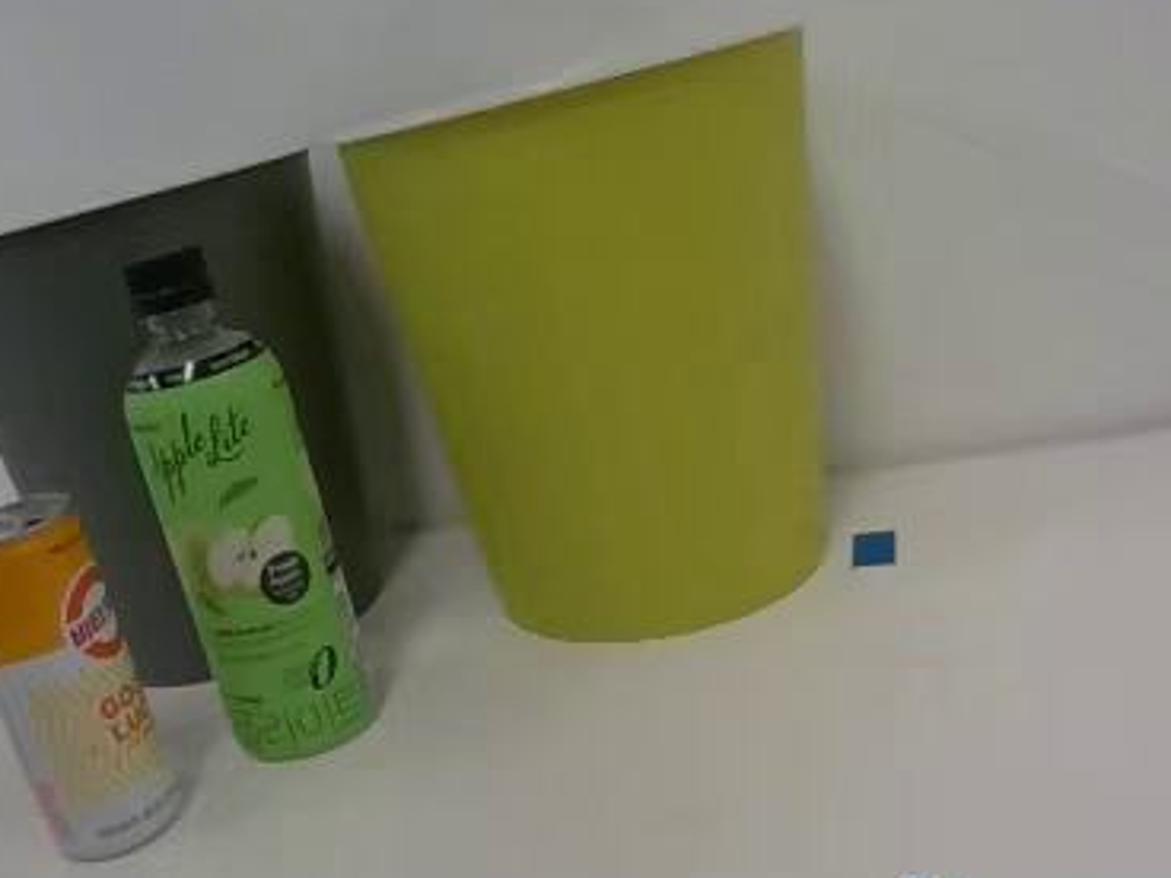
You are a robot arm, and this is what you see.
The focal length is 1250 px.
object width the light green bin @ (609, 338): 6.8 inches
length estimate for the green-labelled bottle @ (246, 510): 7.3 inches
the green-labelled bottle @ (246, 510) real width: 2.4 inches
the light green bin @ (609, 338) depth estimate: 18.9 inches
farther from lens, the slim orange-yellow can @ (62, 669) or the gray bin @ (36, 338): the gray bin
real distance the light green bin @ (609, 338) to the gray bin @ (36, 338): 9.5 inches
